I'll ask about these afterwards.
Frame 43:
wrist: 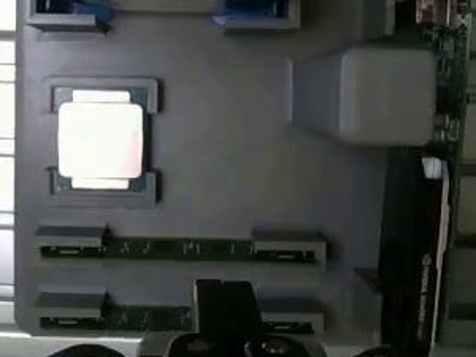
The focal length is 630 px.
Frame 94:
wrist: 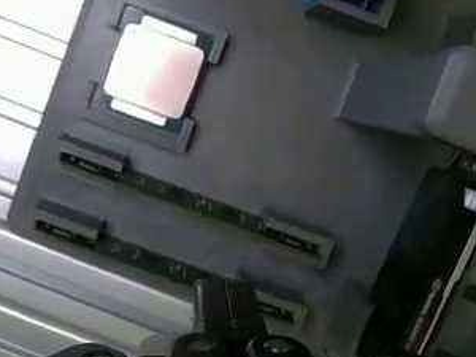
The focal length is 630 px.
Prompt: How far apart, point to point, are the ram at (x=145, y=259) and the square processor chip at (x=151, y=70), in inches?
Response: 3.8

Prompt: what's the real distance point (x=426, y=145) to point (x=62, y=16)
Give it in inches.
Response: 7.9

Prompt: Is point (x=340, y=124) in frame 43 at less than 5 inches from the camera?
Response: no

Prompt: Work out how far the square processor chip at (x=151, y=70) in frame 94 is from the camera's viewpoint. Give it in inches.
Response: 11.9

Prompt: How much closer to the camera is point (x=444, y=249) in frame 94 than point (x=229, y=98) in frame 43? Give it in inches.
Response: 2.1

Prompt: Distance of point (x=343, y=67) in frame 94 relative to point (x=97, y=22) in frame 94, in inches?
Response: 5.1

